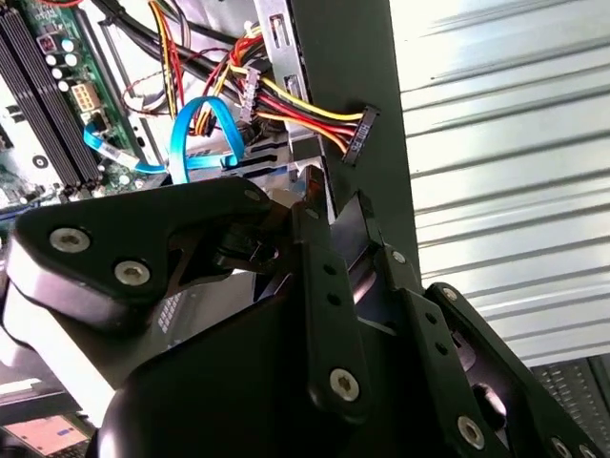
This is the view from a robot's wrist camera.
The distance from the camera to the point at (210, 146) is 31.8 centimetres.
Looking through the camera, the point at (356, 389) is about 6.6 centimetres away.
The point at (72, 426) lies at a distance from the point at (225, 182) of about 54.1 centimetres.
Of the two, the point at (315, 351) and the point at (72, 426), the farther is the point at (72, 426).
